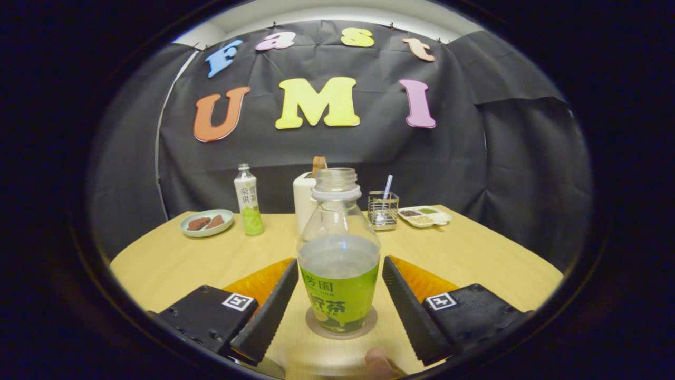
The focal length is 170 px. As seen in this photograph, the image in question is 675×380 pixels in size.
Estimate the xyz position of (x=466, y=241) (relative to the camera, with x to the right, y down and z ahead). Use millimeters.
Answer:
(317, 141, 327)

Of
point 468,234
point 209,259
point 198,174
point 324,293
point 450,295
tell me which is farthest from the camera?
point 198,174

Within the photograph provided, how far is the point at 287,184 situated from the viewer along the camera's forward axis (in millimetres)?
638

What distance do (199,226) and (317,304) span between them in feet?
1.67

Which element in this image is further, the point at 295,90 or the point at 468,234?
the point at 295,90

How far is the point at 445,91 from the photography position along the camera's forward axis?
608mm

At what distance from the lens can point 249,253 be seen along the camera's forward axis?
0.32 meters

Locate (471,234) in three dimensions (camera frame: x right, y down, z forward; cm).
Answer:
(36.0, 13.2, 35.8)

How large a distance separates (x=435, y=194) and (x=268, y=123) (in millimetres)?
815

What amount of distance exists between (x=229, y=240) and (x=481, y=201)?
45.82 inches

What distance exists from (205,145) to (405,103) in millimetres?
926

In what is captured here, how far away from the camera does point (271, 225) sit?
0.49 meters

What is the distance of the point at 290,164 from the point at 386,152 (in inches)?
15.20

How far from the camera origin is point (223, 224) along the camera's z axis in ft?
1.32

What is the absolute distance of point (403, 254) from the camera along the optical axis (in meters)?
0.33

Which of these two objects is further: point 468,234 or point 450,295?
point 468,234

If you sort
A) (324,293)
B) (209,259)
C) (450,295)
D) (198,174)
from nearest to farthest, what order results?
(450,295) → (324,293) → (209,259) → (198,174)

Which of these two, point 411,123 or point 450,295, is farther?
point 411,123

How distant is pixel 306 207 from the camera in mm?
353

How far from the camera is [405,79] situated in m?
0.60

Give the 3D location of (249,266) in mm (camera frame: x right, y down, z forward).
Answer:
(-186, 167, 272)

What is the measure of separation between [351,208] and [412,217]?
1.438 ft

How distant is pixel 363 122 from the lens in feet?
2.07
